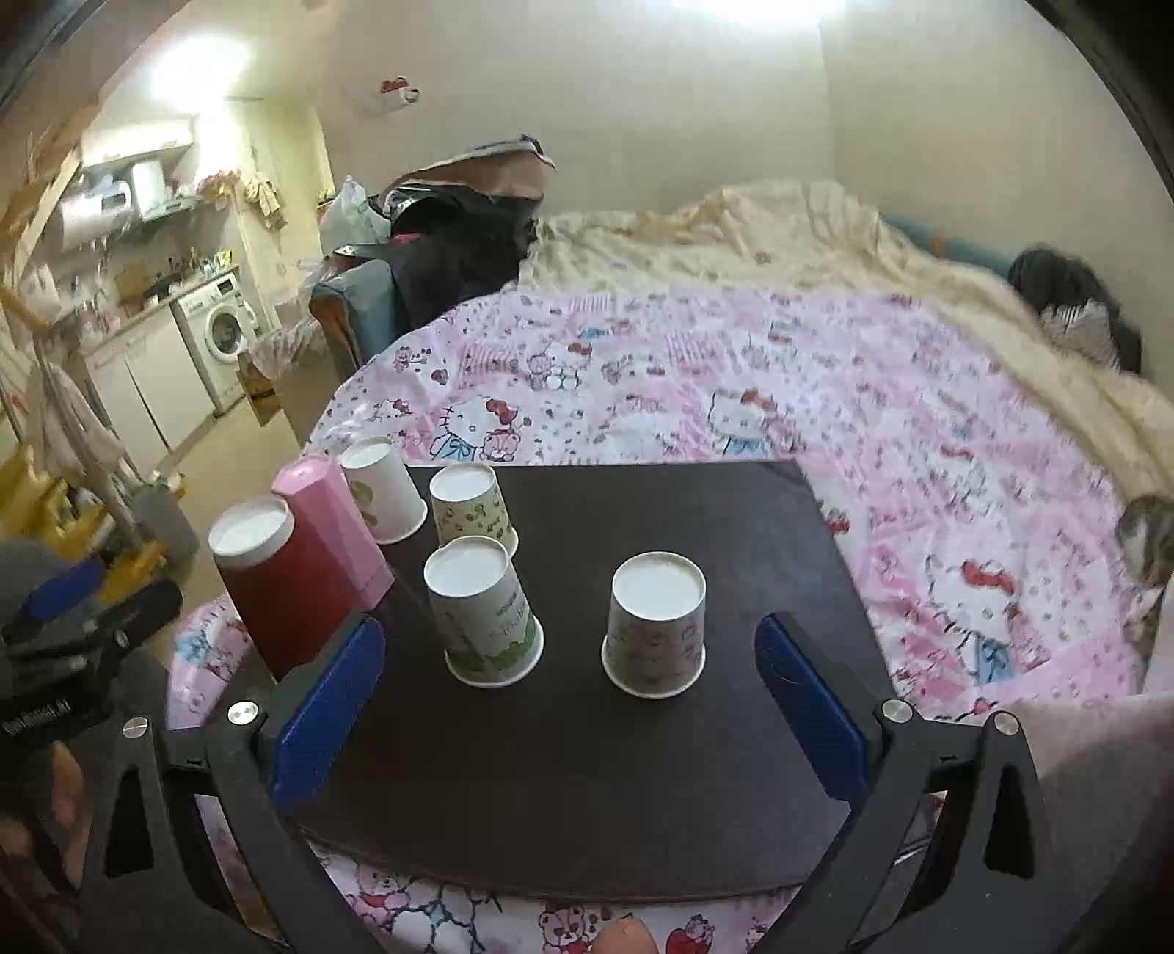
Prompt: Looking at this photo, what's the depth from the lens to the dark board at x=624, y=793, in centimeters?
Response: It's roughly 21.1 centimeters from the lens.

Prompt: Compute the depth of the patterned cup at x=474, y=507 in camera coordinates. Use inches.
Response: The patterned cup at x=474, y=507 sits about 13.0 inches away.

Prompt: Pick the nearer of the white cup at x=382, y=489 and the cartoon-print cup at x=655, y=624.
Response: The cartoon-print cup, I think.

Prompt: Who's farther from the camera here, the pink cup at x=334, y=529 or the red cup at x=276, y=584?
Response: That's the pink cup.

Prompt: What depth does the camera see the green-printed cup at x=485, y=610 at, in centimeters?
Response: It's 24.5 centimeters away.

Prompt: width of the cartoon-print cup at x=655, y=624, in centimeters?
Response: Approximately 5.6 centimeters.

